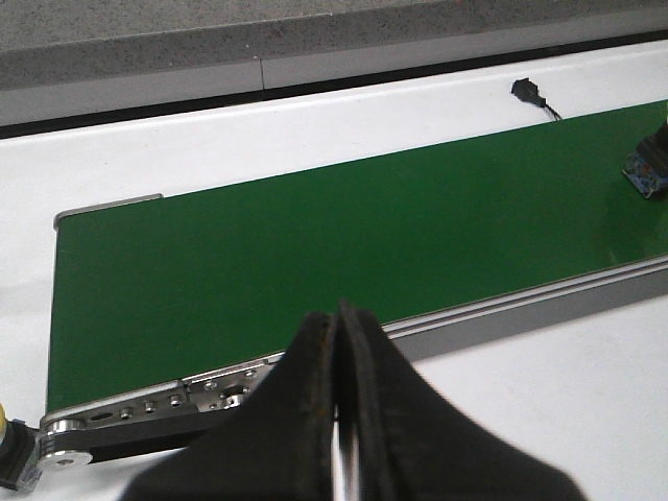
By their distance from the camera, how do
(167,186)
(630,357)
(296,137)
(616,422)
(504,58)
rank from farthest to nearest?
(504,58) > (296,137) > (167,186) > (630,357) > (616,422)

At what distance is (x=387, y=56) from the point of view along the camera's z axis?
572 mm

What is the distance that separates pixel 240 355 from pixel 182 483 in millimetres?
270

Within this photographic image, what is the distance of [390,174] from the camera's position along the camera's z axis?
0.409 meters

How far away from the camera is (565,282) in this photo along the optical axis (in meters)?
0.352

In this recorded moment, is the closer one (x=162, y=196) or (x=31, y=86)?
(x=162, y=196)

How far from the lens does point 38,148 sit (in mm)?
517

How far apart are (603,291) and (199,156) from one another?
0.380 meters

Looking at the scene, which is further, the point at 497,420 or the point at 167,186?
the point at 167,186

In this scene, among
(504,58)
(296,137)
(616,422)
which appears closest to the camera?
(616,422)

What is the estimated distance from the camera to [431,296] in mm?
341

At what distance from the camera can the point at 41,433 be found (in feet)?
0.940

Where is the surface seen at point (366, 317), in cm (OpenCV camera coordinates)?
(0.7, 1.9, 10.7)

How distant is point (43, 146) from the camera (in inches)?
20.45

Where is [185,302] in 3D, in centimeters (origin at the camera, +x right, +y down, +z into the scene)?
(-9.8, 4.9, 33.8)

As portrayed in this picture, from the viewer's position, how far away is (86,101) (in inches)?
20.62

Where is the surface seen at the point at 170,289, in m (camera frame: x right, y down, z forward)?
(-0.110, 0.042, 0.343)

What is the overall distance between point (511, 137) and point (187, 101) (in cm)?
33.7

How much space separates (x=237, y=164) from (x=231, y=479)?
471 mm

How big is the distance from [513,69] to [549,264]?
1.100 ft

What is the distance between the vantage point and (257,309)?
0.334 m

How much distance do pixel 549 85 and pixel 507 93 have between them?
53 millimetres

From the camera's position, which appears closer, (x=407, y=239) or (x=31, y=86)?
(x=407, y=239)
